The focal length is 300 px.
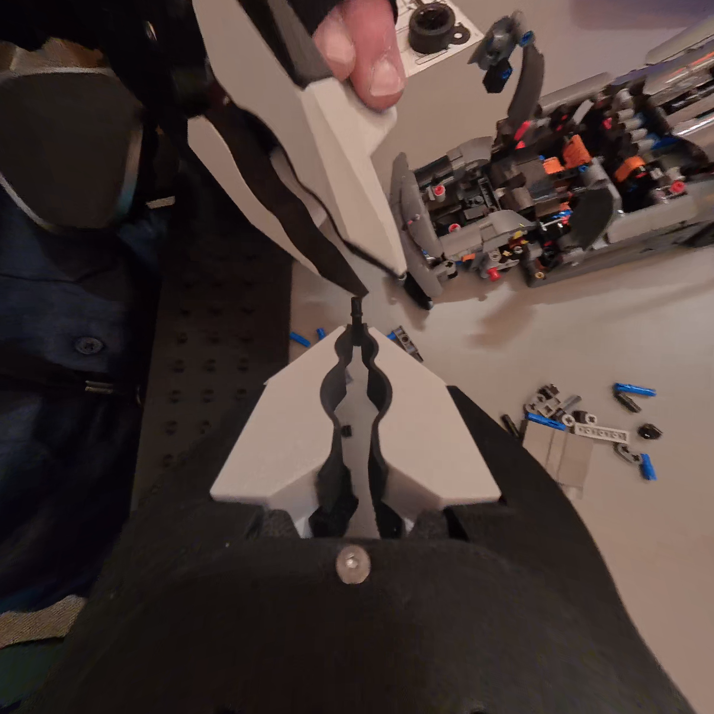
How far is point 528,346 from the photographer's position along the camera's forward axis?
0.711 feet

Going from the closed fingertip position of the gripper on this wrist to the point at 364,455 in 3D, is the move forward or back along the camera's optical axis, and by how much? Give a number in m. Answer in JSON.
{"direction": "forward", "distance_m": 0.057}

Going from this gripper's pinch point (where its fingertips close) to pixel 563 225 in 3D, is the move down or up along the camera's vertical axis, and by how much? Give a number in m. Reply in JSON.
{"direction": "up", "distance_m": 0.070}

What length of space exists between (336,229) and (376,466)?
0.084 metres

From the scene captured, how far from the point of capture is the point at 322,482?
0.070 metres

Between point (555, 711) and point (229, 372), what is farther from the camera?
point (229, 372)

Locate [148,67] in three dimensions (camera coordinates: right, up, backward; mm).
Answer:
(-79, 109, -113)

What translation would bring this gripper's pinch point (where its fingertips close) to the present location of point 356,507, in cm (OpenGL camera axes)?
(-0.1, -11.6, -4.9)

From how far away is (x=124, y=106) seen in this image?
0.176 metres

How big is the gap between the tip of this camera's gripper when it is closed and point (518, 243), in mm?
141

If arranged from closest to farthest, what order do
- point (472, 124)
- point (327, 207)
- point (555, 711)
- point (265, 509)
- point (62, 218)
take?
point (555, 711)
point (265, 509)
point (327, 207)
point (62, 218)
point (472, 124)

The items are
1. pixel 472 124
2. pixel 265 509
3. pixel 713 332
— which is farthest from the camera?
pixel 472 124

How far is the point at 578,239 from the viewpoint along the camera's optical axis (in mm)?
183

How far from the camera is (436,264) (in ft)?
0.698

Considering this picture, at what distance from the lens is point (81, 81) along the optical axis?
17.8 centimetres

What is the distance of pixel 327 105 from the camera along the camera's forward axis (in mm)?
89

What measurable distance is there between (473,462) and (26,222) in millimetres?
294

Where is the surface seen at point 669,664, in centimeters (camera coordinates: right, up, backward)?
(17.6, -17.4, -16.9)

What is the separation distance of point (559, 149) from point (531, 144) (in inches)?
0.83

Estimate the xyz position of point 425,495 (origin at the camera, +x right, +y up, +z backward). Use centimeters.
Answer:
(1.5, -3.0, -6.5)

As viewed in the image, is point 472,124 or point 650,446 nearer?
point 650,446

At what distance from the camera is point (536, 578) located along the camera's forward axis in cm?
5.1

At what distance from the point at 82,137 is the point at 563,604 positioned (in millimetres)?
289

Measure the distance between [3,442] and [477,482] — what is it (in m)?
0.241

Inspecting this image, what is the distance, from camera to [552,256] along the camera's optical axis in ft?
0.681

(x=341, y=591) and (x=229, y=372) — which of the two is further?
(x=229, y=372)

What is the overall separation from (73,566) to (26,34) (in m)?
0.388
